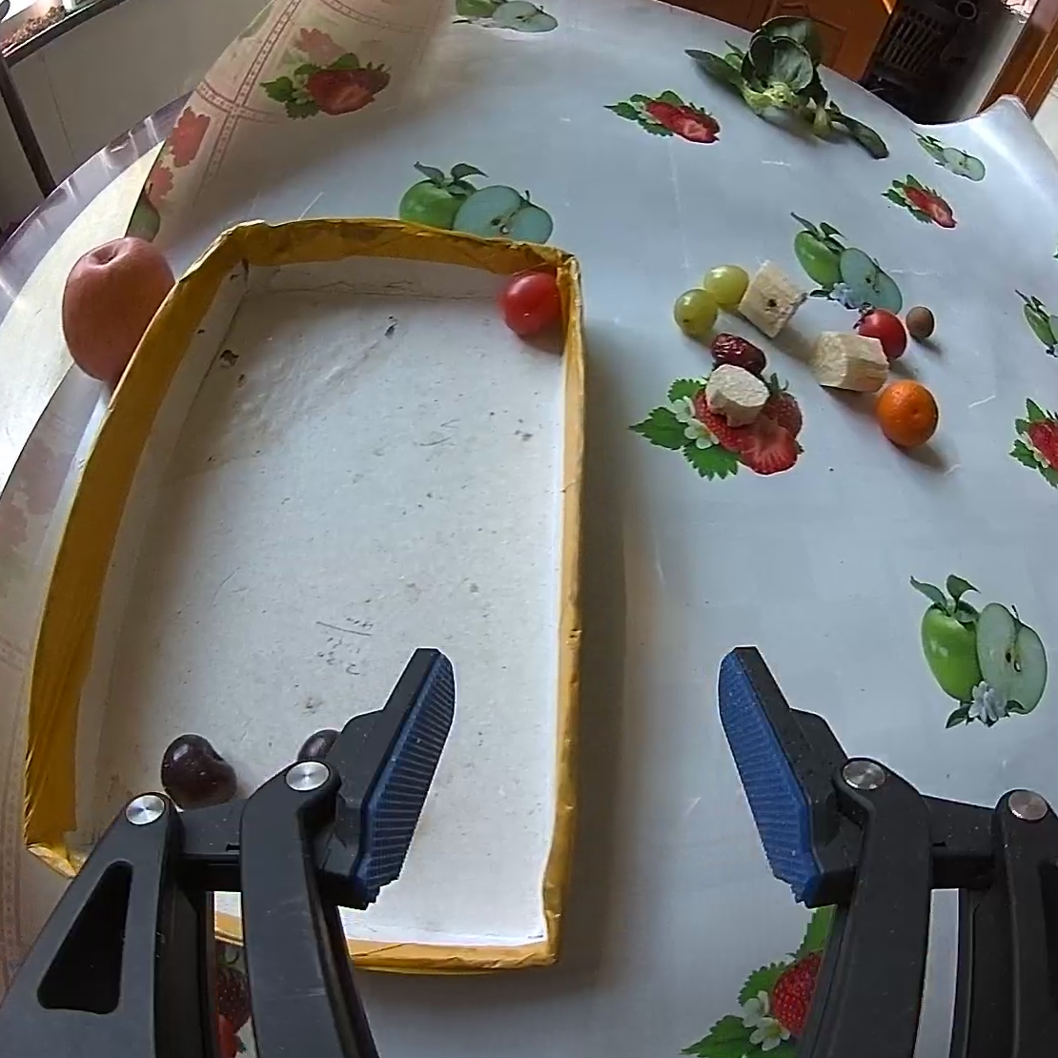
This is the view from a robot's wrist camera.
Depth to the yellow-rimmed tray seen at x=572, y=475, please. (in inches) 8.3 inches from the camera.
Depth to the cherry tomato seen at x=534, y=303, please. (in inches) 10.3 inches from the camera.
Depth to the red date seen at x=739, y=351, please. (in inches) 11.2 inches from the camera.
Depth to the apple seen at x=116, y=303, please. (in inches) 7.9 inches from the camera.
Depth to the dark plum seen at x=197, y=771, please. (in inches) 5.9 inches from the camera.
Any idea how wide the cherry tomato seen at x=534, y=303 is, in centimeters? The cherry tomato seen at x=534, y=303: about 2.8 centimeters.
